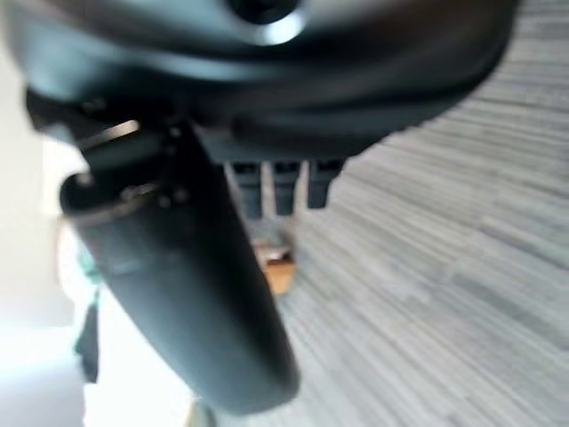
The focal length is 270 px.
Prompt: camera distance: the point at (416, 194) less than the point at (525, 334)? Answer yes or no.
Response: No.

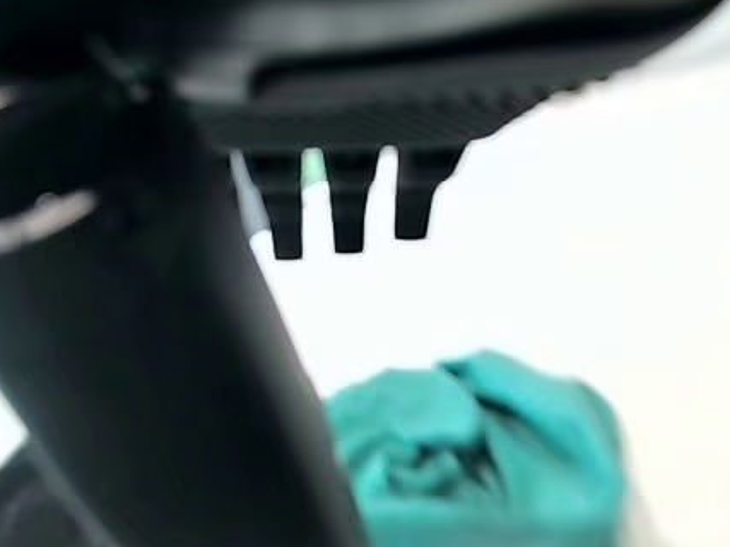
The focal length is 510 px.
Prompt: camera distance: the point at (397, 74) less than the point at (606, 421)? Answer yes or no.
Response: Yes.

